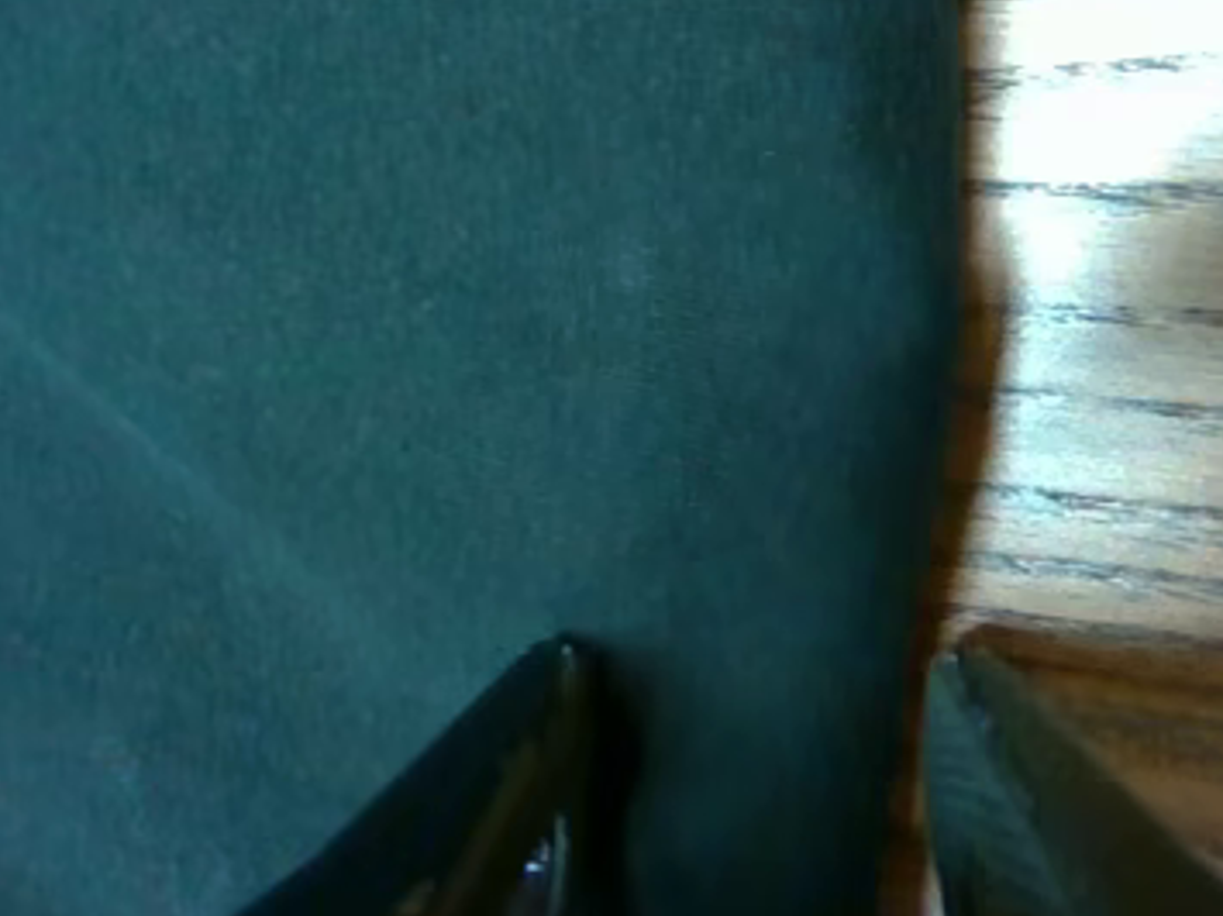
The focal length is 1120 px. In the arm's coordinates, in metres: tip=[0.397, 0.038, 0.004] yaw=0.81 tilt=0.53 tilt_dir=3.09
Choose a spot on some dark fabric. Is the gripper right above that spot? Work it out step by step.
Dark fabric: at (308, 91)
Where the gripper would land: (780, 677)
Offset right in the image ≈ -0.050 m
Offset up in the image ≈ 0.055 m
Image right, in the arm's axes = (cos(yaw), sin(yaw)) = (cos(0.81), sin(0.81)) = (0.689, 0.724)
Image up, in the arm's axes = (-sin(yaw), cos(yaw)) = (-0.724, 0.689)
Move = offset right × image right + offset up × image up = -0.050 × (0.689, 0.724) + 0.055 × (-0.724, 0.689) = (-0.074, 0.002) m
New position = tip + move = (0.397, 0.038) + (-0.074, 0.002) = (0.323, 0.040) m
Distance to move = √((-0.074)² + 0.002²) = 0.074 m
Lined up (within 0.02 m)? 0.074 ≥ 0.02, so no
